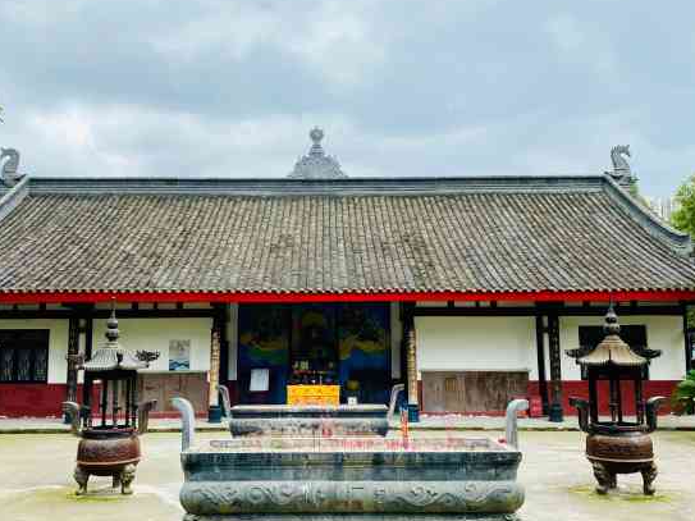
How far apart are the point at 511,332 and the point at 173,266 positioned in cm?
798

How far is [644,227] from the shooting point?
18841mm

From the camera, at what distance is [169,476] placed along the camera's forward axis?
967cm

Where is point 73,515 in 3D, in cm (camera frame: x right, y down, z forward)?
(-284, 264, 740)

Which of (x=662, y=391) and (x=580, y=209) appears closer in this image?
(x=662, y=391)

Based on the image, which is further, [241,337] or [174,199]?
[174,199]

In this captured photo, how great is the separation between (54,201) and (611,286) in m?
15.1

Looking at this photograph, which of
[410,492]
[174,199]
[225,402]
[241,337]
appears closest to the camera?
[410,492]

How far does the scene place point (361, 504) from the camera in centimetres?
610

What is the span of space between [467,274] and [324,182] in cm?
651

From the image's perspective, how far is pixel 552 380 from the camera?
16.0 metres

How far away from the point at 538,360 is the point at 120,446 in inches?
425

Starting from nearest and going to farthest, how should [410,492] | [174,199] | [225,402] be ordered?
1. [410,492]
2. [225,402]
3. [174,199]

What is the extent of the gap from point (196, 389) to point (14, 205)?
8.17m

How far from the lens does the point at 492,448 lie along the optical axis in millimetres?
6435

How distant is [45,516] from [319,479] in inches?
127

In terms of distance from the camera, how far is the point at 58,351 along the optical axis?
1626 centimetres

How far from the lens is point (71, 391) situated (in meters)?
15.7

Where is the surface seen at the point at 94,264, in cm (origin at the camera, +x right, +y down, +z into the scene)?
(-594, 9, 1653)

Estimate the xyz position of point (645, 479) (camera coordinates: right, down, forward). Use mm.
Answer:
(3442, 2525, 8495)

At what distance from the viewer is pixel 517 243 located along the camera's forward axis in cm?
1808

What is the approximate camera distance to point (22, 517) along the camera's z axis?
730cm
